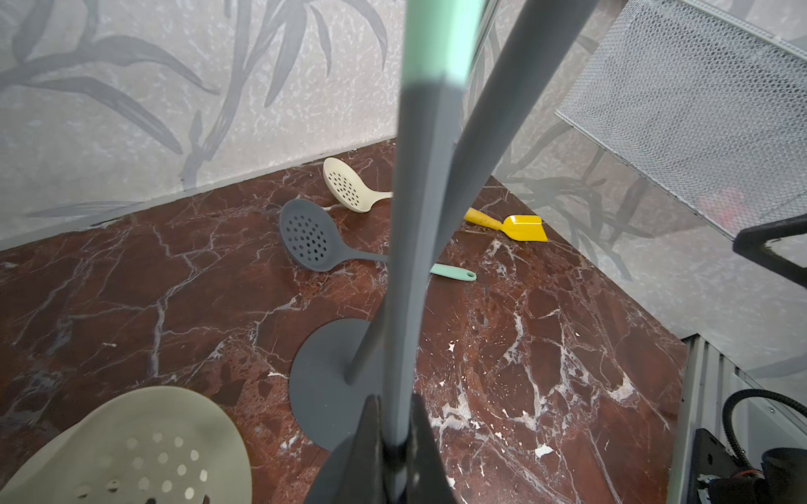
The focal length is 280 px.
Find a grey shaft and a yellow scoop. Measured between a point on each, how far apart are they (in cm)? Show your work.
Grey shaft: pixel (550, 23), depth ≈ 8.1 cm
Yellow scoop: pixel (522, 228), depth ≈ 57.4 cm
Difference across the image ≈ 20.3 cm
Depth difference = 57.4 - 8.1 = 49.3 cm
Total distance = sqrt(difference across the image^2 + depth difference^2) = sqrt(20.3^2 + 49.3^2) = 53.3 cm
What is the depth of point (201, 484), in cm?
16.8
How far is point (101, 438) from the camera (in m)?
0.142
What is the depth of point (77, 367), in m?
0.269
